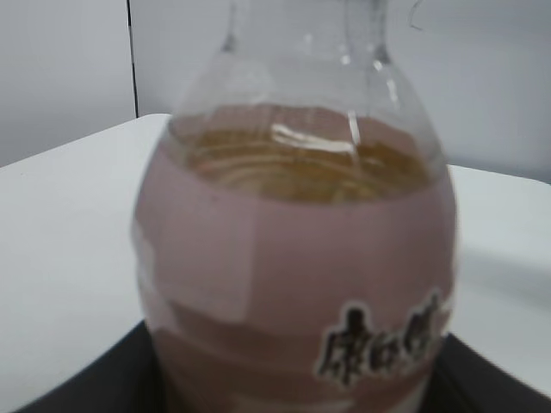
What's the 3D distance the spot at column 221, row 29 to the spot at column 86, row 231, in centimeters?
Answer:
30.5
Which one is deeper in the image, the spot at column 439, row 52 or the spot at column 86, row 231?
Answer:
spot at column 439, row 52
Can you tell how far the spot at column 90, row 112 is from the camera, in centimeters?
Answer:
56.8
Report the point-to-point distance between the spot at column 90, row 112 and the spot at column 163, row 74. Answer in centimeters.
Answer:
10.9
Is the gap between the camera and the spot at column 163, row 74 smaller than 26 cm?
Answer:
No.
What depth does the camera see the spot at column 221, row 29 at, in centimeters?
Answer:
51.8
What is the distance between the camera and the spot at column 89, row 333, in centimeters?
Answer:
24.5
